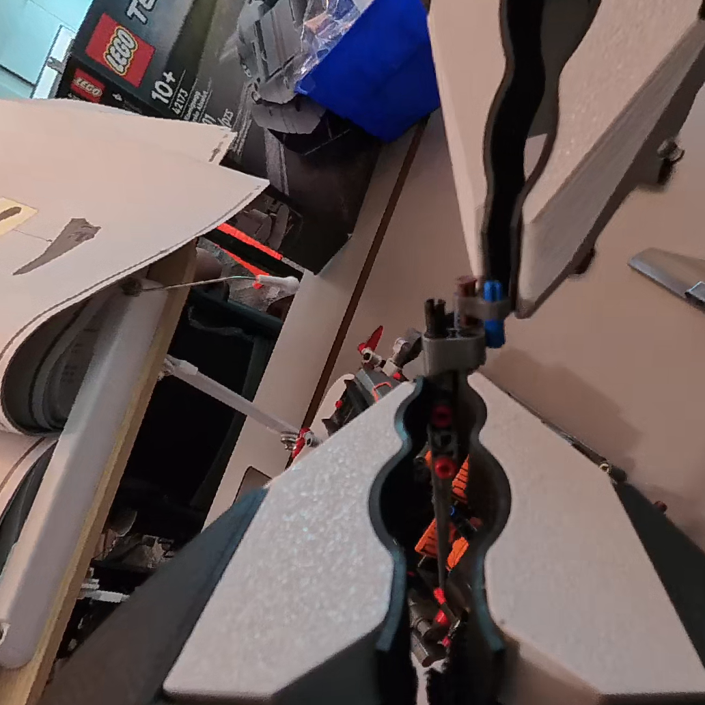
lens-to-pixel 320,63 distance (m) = 0.539
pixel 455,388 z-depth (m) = 0.134
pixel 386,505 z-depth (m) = 0.095
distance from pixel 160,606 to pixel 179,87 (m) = 0.542
